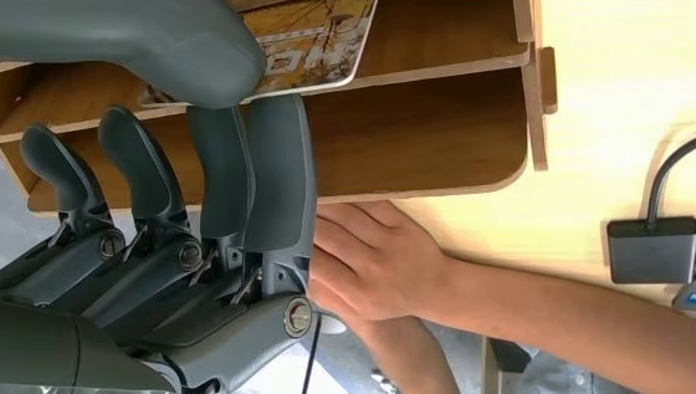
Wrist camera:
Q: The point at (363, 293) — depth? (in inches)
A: about 13.2 in
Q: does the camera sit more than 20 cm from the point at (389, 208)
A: yes
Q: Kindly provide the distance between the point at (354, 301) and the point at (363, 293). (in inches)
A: about 0.3 in
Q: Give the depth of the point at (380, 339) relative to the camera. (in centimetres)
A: about 44.4 cm
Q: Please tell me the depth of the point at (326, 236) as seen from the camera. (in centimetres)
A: about 32.9 cm
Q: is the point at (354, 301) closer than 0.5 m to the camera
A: yes
